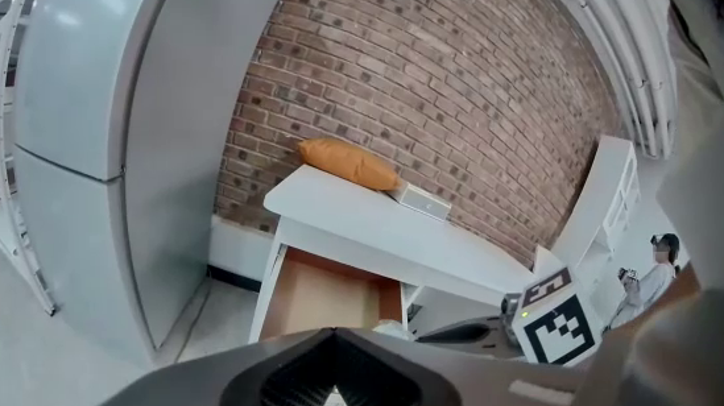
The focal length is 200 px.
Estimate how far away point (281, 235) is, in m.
0.35
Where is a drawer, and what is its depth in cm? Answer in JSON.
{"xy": [317, 293], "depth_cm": 47.6}
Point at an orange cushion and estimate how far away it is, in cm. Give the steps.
Pixel: (336, 157)
Opposite edges: (300, 142), (399, 182)
Apparent span = sqrt((399 - 300)^2 + (182 - 142)^2) = 107 px
True span ≈ 36.9 cm
Depth = focal length * true span / apparent span = 200 * 36.9 / 107 = 69.0 cm
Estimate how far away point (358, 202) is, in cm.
48.9
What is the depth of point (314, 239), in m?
0.35
